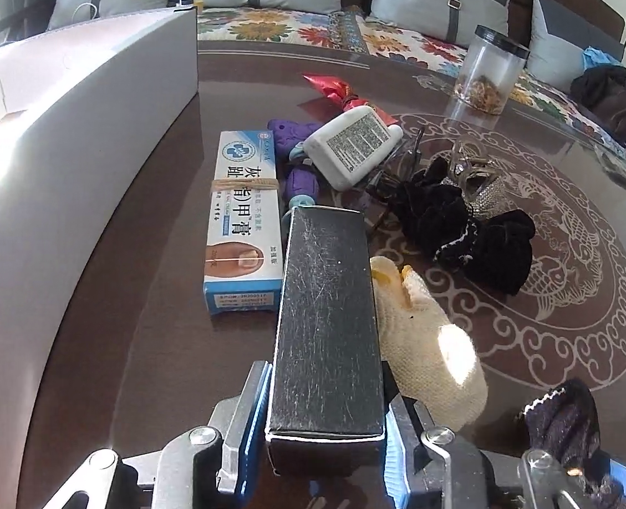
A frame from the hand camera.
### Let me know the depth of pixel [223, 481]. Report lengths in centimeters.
6.7 cm.

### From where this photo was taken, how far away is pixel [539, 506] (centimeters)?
4.7 cm.

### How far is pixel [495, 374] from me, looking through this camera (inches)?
6.8 in.

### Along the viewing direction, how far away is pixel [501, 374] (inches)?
6.8 in.

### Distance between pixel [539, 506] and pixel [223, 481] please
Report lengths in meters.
0.075 m.

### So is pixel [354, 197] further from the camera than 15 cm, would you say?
Yes.

